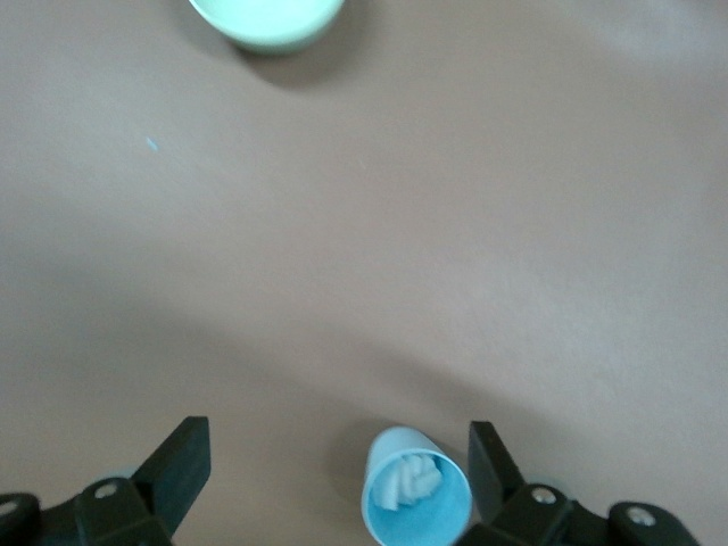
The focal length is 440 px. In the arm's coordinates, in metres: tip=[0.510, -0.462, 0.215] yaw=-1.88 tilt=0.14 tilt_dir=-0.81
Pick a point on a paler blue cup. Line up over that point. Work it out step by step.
Paler blue cup: pixel (436, 520)
Where the gripper would land: (339, 358)
Error right in the image: about 0.070 m
Error up in the image: about -0.115 m
Image right, in the arm's axes = (cos(yaw), sin(yaw)) = (cos(-1.88), sin(-1.88)) = (-0.304, -0.953)
Image up, in the arm's axes = (-sin(yaw), cos(yaw)) = (0.953, -0.304)
Move = error right * image right + error up * image up = 0.070 * (-0.304, -0.953) + (-0.115) * (0.953, -0.304) = (-0.131, -0.032) m
New position = tip + move = (0.510, -0.462) + (-0.131, -0.032) = (0.379, -0.494) m
Length of the move = sqrt((-0.131)^2 + (-0.032)^2) = 0.135 m
Already lined up (within 0.02 m)? 0.135 >= 0.02, so no
